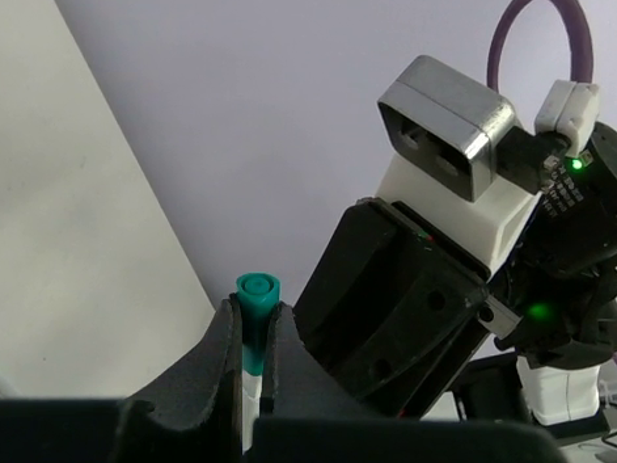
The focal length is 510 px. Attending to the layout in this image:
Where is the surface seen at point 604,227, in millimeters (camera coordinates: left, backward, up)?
(-129, -229, 1)

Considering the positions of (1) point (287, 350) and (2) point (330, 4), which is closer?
(1) point (287, 350)

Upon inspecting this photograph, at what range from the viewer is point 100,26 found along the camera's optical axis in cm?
71.5

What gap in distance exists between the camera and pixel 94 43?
0.725 metres

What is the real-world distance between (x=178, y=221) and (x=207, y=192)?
0.072 meters

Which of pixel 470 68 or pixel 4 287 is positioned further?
pixel 470 68

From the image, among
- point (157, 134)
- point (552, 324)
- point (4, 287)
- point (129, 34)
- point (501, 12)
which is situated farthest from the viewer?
point (157, 134)

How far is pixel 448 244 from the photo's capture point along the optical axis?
0.204 metres

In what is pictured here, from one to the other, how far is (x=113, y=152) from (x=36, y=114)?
0.133m

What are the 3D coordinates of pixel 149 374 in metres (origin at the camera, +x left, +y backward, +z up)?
(0.196, -0.618, -0.177)

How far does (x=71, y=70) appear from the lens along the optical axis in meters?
0.658

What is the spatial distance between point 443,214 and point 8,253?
43.2 cm

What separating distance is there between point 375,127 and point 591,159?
526mm

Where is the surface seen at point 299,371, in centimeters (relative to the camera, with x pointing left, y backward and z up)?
(0.2, -9.2, -2.5)

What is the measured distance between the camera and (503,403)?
0.510 metres

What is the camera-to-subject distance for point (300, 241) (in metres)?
0.819

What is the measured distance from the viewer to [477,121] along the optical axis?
0.543 feet

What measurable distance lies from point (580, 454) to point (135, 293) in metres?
0.928

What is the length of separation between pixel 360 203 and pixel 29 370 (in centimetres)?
39.5

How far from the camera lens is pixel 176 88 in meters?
0.741

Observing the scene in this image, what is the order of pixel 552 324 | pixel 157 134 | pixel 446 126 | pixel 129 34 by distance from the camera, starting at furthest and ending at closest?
pixel 157 134
pixel 129 34
pixel 552 324
pixel 446 126

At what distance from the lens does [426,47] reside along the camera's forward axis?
69.1 centimetres

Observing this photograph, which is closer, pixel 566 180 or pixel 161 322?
pixel 566 180
